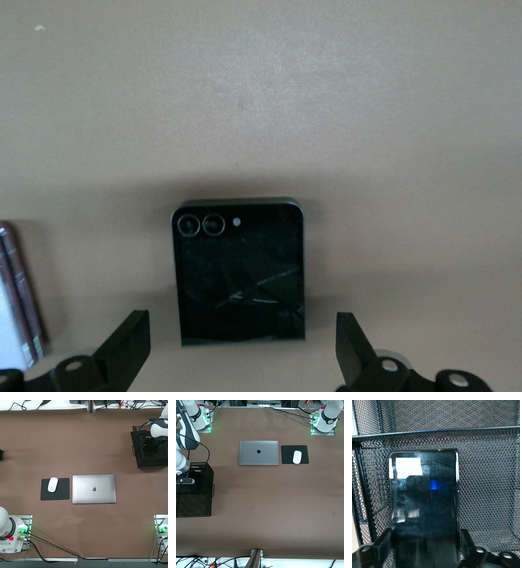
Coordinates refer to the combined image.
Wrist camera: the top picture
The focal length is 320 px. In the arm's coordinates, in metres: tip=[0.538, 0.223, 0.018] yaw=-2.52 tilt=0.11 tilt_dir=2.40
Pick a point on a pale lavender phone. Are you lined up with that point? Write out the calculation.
Pale lavender phone: pixel (19, 300)
Where the gripper would land: (244, 305)
Offset right in the picture ≈ -0.126 m
Offset up in the picture ≈ 0.006 m
Picture right, in the arm's axes = (cos(yaw), sin(yaw)) = (cos(-2.52), sin(-2.52)) = (-0.813, -0.582)
Picture up, in the arm's axes = (-sin(yaw), cos(yaw)) = (0.582, -0.813)
Move = offset right · picture right + offset up · picture up = -0.126 · (-0.813, -0.582) + 0.006 · (0.582, -0.813) = (0.106, 0.068) m
Target = tip + move = (0.538, 0.223) + (0.106, 0.068) = (0.644, 0.291) m
Distance to move = √(0.106² + 0.068²) = 0.126 m
Lined up (within 0.02 m)? 0.126 ≥ 0.02, so no
